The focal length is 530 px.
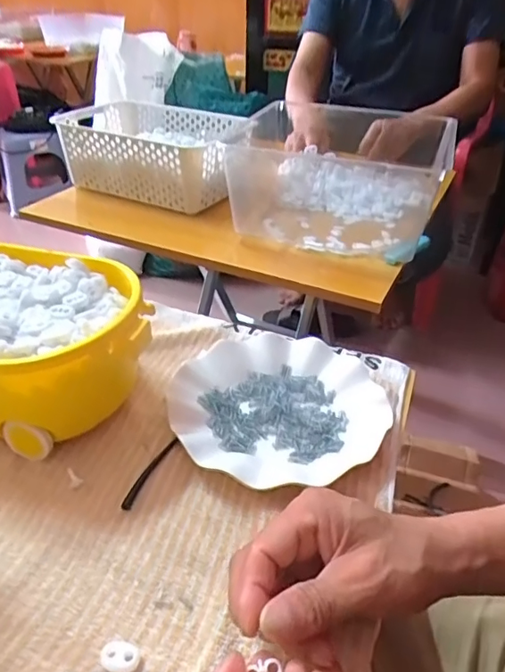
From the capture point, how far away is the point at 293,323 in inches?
57.51

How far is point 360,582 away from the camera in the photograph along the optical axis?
0.266 metres

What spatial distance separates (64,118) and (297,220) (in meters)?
0.430

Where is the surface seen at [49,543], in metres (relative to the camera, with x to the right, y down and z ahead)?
(-0.141, 0.144, 0.364)

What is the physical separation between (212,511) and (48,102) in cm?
235.6

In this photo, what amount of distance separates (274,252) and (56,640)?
546 mm

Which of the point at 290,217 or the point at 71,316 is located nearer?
the point at 71,316

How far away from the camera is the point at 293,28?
5.038ft

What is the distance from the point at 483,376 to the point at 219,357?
1028 millimetres

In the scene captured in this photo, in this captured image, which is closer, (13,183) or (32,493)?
(32,493)

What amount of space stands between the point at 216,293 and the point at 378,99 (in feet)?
2.472

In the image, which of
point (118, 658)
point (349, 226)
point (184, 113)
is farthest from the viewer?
point (184, 113)

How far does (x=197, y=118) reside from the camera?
94.6cm

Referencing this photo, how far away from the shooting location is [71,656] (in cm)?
30.6

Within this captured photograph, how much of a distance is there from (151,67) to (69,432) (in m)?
1.288

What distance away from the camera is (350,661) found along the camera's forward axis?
305 millimetres

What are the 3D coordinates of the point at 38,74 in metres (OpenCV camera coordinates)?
(-0.978, -1.198, 2.404)

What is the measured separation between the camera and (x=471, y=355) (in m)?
1.421

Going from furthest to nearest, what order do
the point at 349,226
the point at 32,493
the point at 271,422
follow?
the point at 349,226 > the point at 271,422 > the point at 32,493

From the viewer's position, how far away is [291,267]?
0.710m

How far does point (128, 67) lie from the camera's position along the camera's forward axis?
1387 millimetres

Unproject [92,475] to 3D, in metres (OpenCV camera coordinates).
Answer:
(-0.125, 0.109, 0.409)

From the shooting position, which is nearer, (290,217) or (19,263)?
(19,263)
